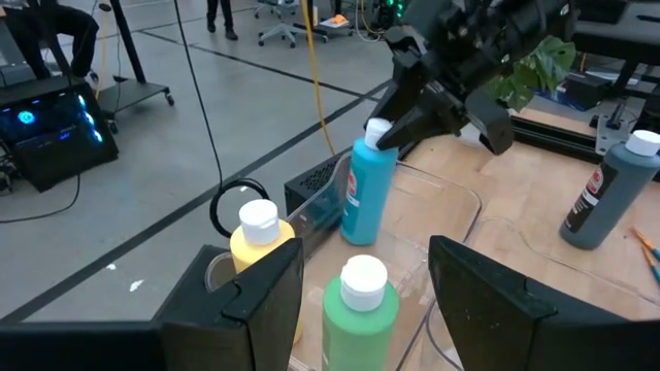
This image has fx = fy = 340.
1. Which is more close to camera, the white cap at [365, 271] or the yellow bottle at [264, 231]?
That's the white cap.
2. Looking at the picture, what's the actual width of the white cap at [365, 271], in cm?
Maybe 2.6 centimeters.
